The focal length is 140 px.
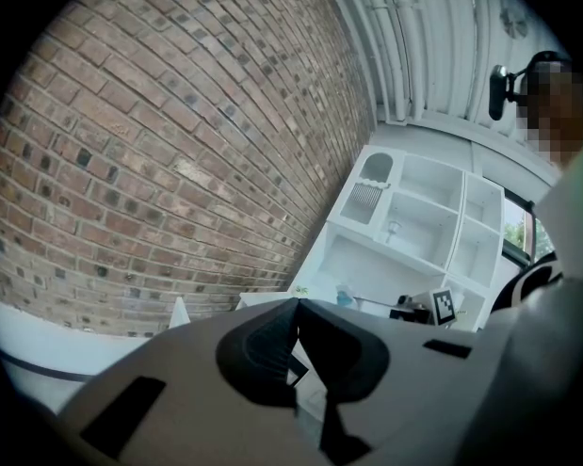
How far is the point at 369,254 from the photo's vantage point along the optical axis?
0.914m

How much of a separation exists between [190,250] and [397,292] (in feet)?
3.697

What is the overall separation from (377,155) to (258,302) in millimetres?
1123

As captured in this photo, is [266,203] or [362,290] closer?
[266,203]

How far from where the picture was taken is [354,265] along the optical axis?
945mm

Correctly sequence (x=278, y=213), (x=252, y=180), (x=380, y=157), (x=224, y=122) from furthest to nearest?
(x=380, y=157) → (x=278, y=213) → (x=252, y=180) → (x=224, y=122)

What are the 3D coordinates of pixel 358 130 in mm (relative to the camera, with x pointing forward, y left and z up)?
(983, -565, 875)

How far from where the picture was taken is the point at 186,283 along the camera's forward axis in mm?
490

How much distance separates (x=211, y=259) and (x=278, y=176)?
18.30 inches

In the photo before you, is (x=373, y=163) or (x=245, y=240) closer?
(x=245, y=240)

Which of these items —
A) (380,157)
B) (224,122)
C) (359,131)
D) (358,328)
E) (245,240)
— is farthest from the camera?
(359,131)

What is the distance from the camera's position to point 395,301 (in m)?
0.732

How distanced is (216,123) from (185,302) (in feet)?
2.306

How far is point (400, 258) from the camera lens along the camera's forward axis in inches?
27.24

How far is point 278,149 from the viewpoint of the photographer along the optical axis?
564 millimetres

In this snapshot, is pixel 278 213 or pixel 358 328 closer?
pixel 358 328

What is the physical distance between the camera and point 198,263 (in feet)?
1.650

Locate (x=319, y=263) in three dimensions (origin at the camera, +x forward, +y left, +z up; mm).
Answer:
(1025, -207, -223)

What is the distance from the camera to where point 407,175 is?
0.836 meters

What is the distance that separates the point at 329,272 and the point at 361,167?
783 mm

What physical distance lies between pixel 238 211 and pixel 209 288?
0.380 m

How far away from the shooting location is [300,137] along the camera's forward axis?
62.2 cm

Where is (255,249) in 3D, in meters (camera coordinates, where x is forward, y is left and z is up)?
(0.705, 0.180, -0.081)
